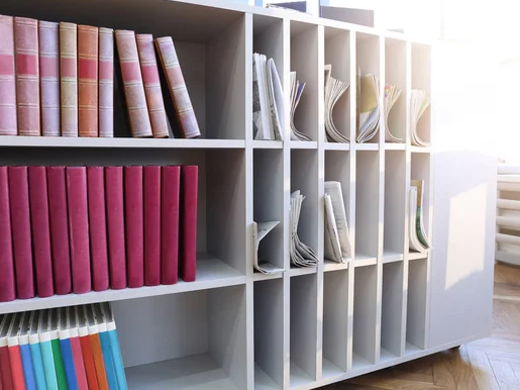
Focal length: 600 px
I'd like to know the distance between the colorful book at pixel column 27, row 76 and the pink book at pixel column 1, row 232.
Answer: The actual distance between the colorful book at pixel column 27, row 76 and the pink book at pixel column 1, row 232 is close to 0.36m.
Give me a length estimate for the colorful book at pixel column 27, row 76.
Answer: The span of the colorful book at pixel column 27, row 76 along its longest direction is 0.27m.
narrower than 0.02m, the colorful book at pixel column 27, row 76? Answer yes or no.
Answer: no
